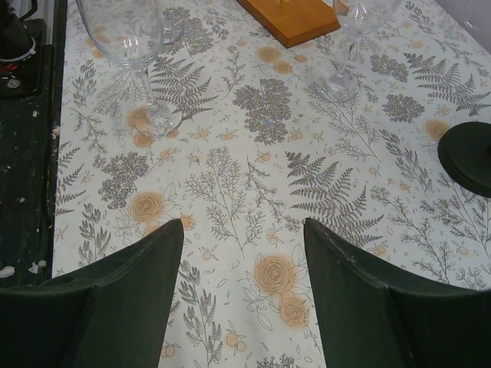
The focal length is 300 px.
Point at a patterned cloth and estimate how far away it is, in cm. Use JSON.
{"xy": [263, 156], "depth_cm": 40.2}
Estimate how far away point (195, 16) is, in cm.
56.3
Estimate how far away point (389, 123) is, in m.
0.431
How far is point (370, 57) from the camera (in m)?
0.504
